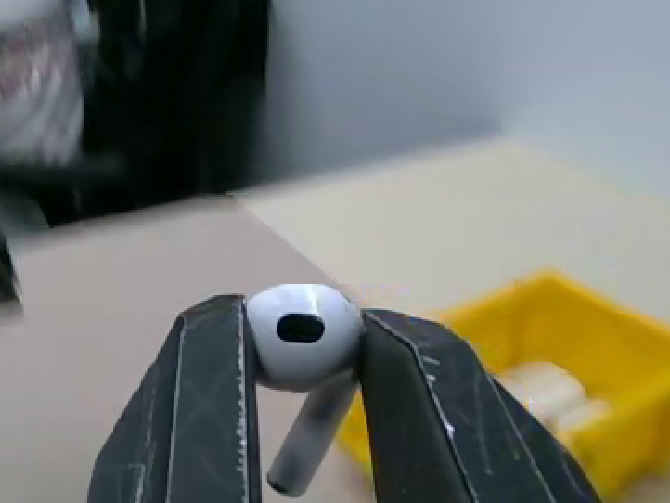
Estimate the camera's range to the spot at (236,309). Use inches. Roughly 3.5 in from the viewpoint.
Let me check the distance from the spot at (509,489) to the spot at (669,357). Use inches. Around 15.0 in, point to point.
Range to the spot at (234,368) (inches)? Looks like 2.9 in.
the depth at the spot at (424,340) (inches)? The camera is 3.2 in from the spot at (424,340).
